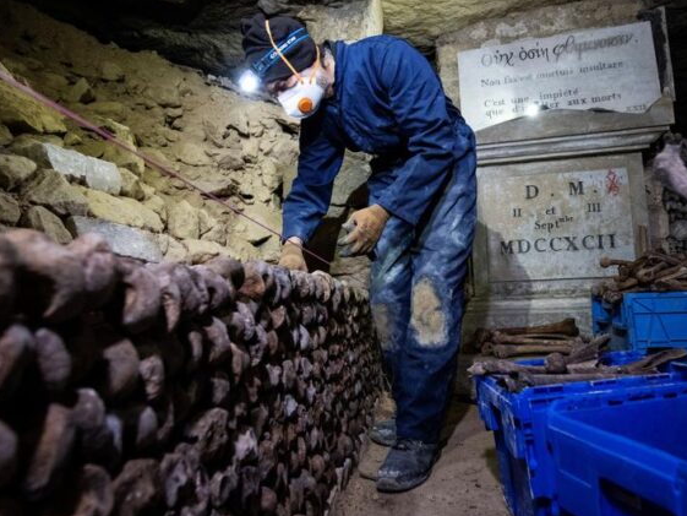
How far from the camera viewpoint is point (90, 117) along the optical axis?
3560 millimetres

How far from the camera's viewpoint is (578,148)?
421cm

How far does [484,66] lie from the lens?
4592 mm

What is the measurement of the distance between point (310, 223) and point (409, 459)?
1.39m

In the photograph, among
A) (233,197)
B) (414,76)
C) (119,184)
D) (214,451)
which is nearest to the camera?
(214,451)

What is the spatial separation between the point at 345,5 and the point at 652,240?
3.49 metres

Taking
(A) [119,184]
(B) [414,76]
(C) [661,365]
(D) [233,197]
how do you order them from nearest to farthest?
(C) [661,365] → (B) [414,76] → (A) [119,184] → (D) [233,197]

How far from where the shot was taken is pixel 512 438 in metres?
1.53

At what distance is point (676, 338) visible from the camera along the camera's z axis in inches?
116

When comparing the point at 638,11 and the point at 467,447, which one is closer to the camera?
the point at 467,447

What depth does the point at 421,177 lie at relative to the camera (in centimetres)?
233

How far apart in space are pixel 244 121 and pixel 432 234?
8.24 feet

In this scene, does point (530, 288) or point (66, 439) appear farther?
point (530, 288)

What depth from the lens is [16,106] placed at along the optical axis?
296 centimetres

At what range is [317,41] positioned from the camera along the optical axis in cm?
421

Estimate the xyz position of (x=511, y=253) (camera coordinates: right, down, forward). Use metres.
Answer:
(1.57, -0.05, 4.32)

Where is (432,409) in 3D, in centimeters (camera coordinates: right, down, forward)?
(45, 75, 233)

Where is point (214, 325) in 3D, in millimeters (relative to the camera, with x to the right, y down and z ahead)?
(-260, 138, 990)

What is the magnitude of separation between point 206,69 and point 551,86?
338 cm

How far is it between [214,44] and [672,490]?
15.8 ft

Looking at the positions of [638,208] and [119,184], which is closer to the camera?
[119,184]

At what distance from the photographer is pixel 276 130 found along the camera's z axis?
14.3ft

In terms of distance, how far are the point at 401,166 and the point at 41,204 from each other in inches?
71.1
